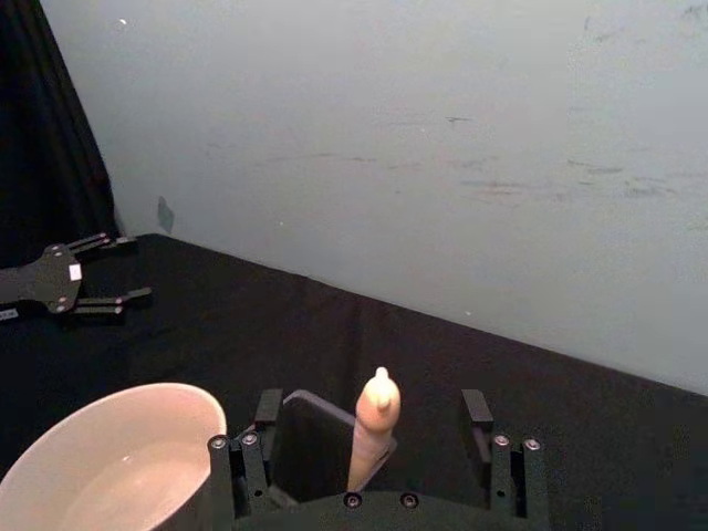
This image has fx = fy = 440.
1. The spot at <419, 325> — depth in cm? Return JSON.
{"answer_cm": 48.3}
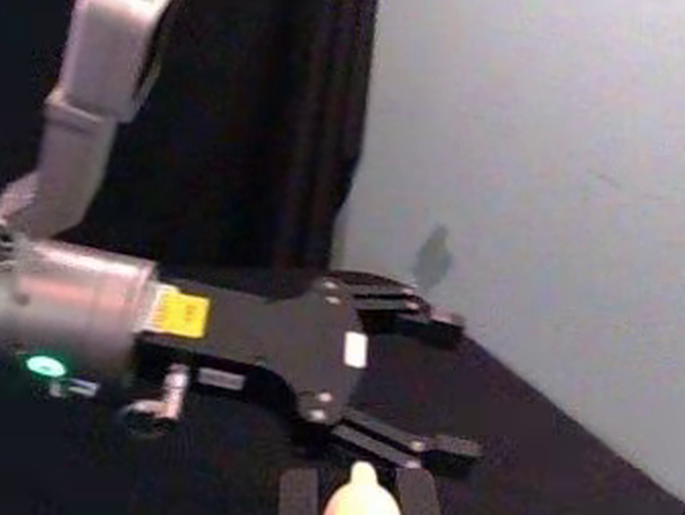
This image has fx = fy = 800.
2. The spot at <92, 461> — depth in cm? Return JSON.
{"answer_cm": 47.8}
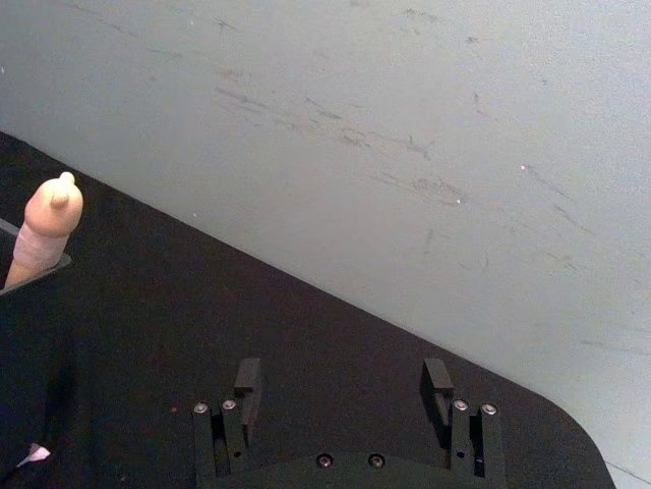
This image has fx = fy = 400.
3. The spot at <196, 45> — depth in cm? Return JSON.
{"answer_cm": 40.4}
